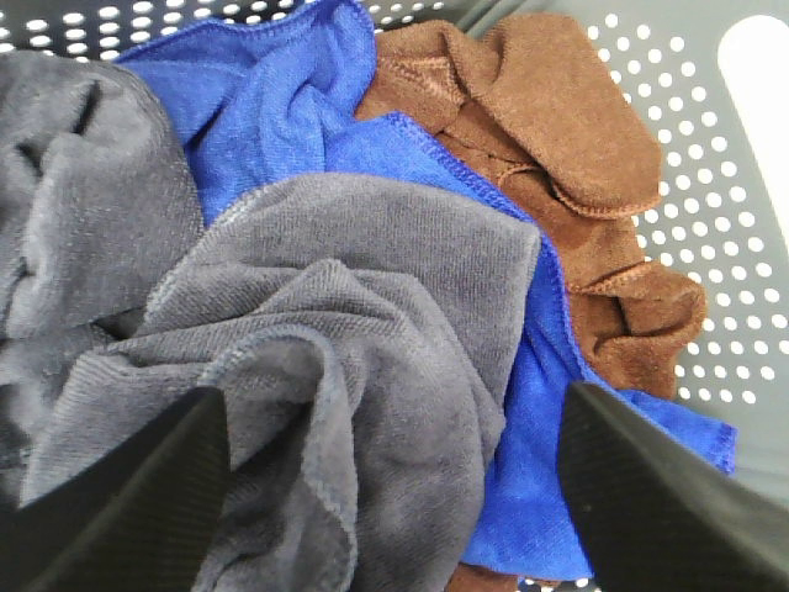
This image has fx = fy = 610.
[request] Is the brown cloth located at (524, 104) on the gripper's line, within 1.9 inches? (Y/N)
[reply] N
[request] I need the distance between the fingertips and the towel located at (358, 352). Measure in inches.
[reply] The towel located at (358, 352) lies roughly 2.3 inches from the fingertips.
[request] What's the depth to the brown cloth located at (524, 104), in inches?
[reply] From the viewpoint of this photo, the brown cloth located at (524, 104) is 9.7 inches away.
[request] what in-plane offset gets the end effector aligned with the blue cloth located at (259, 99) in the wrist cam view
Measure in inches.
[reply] Aiming the tool tip at the blue cloth located at (259, 99) without moving forward requires 1.8 inches to the left and 2.0 inches up.
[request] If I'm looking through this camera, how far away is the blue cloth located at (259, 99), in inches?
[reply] The camera sees the blue cloth located at (259, 99) at a depth of 8.5 inches.
